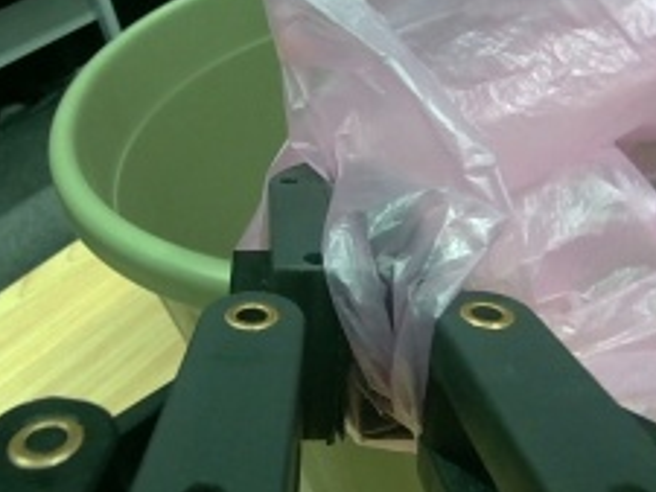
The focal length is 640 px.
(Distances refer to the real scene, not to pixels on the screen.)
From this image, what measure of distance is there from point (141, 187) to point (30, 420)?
18.4 centimetres

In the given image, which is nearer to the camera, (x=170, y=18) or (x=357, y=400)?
(x=357, y=400)

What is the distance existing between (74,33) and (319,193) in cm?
224.1

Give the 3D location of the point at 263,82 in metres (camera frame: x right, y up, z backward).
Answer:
(-0.030, 0.075, -0.287)

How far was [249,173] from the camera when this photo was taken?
0.968ft

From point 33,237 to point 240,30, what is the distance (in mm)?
1446

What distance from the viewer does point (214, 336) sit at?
71 mm

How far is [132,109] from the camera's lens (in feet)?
0.776

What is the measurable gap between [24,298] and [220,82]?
248 mm

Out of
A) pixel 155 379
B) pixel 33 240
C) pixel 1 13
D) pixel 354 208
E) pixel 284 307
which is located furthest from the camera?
pixel 1 13

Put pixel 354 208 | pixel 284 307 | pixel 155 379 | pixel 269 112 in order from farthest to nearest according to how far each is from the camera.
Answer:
pixel 155 379 → pixel 269 112 → pixel 354 208 → pixel 284 307

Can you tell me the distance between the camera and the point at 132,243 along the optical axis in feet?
0.463

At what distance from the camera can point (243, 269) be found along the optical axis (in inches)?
3.73

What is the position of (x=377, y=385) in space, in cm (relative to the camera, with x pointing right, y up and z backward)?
(0.7, -2.0, -9.1)

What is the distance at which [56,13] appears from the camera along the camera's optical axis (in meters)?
1.827

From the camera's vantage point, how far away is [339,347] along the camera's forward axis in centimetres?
9.1

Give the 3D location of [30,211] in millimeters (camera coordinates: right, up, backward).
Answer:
(-790, 92, -1617)

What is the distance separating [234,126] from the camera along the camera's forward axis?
28.4 centimetres

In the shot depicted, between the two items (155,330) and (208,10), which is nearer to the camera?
(208,10)

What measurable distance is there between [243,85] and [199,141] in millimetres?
34

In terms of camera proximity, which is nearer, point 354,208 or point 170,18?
point 354,208

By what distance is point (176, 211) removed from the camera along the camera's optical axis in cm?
25.7
